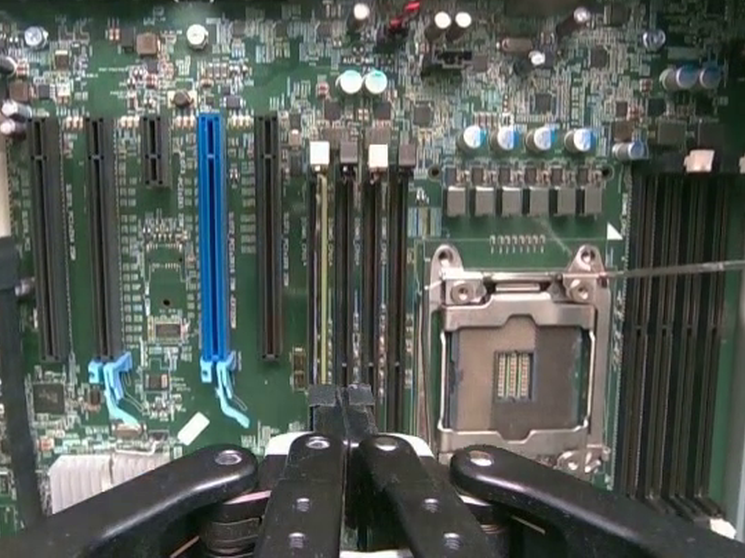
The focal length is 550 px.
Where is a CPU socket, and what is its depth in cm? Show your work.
Location: (524, 334)
Endpoints: (440, 360), (607, 360)
Size in pixels = 607 − 440 = 167 px
True size ≈ 6.8 cm
Distance = focal length × true size ÷ size in pixels = 550 × 6.8 ÷ 167 = 22.4 cm
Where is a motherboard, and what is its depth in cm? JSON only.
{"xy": [261, 203], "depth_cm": 20.1}
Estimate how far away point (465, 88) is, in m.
0.204
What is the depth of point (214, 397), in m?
0.214
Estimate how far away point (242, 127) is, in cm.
20.3
